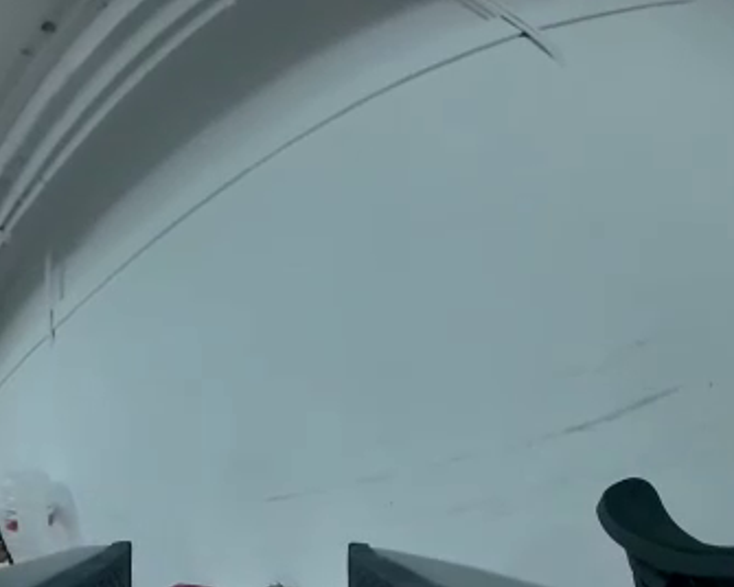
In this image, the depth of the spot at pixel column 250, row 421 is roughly 0.830 m.
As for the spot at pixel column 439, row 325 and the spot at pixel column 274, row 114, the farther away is the spot at pixel column 274, row 114.
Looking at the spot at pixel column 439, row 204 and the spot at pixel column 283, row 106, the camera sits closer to the spot at pixel column 439, row 204.
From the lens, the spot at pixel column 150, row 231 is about 1.229 m away.
